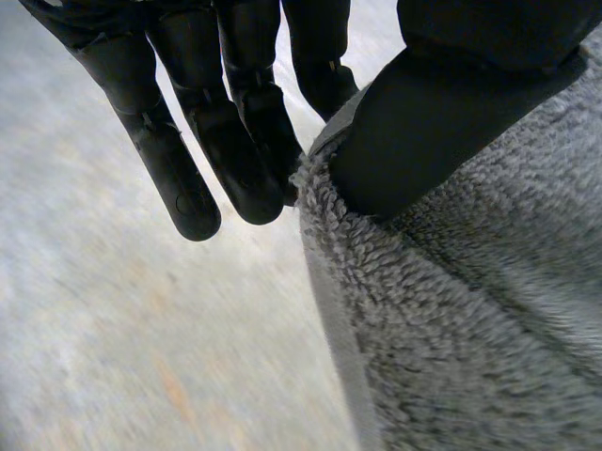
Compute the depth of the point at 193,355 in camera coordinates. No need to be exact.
21 inches.

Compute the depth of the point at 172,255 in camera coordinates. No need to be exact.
24 inches.

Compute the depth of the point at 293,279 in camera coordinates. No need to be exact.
23 inches.

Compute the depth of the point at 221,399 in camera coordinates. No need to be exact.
20 inches.

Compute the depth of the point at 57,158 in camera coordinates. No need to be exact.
27 inches.

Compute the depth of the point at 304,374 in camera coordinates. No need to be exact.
20 inches.

